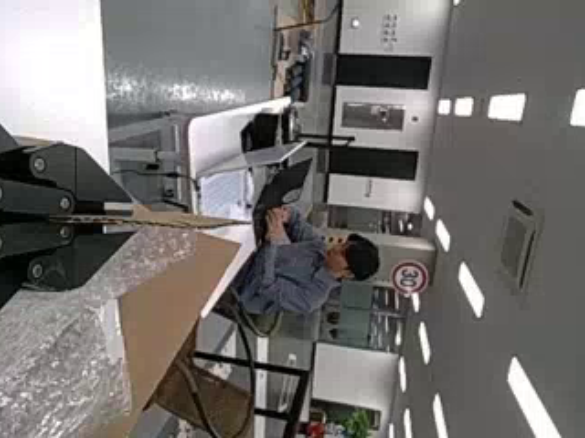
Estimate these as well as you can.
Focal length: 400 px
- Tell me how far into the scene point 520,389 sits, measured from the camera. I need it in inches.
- about 138.7 in
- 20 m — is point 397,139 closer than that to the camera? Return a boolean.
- true
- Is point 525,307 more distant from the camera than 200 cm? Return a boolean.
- true
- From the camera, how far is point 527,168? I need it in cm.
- about 389.3 cm
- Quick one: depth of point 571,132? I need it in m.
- about 3.136 m
